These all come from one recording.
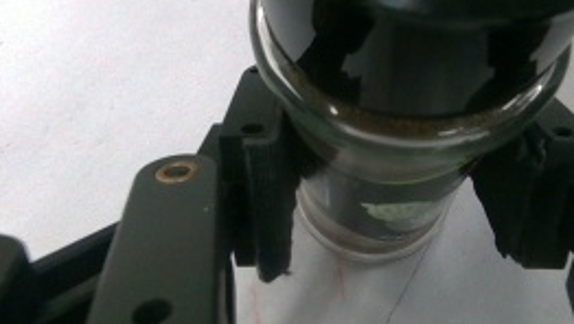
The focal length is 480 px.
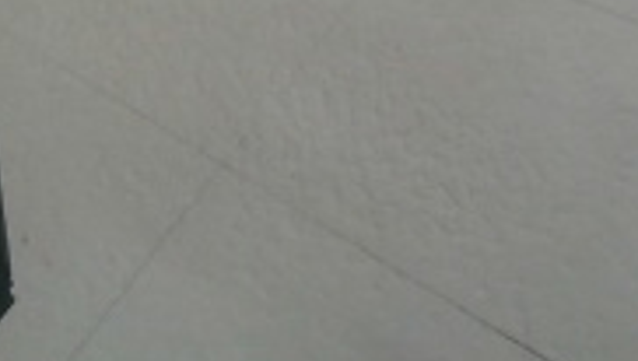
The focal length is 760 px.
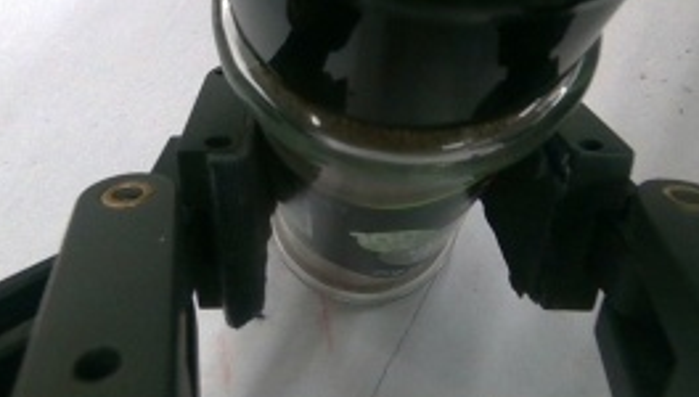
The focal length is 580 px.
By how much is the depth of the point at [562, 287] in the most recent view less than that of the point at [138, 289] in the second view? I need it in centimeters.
12.3 centimetres.

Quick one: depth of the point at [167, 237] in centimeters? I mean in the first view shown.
Roughly 4.6 centimetres.

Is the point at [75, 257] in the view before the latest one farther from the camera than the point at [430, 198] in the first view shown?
Yep.

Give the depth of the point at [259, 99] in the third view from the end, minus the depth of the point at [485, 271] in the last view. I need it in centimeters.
-6.1 centimetres.

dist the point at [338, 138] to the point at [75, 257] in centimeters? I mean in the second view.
Roughly 7.4 centimetres.

